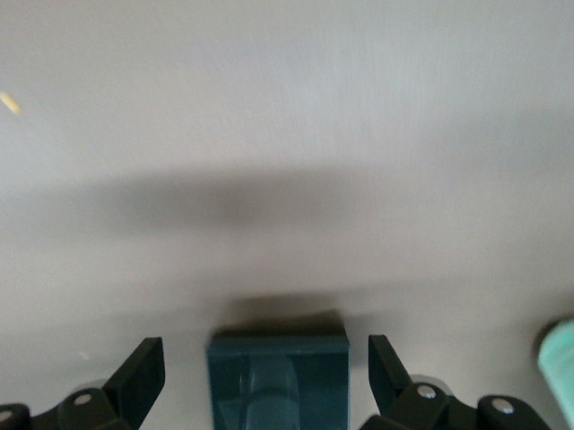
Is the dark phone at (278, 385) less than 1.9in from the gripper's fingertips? yes
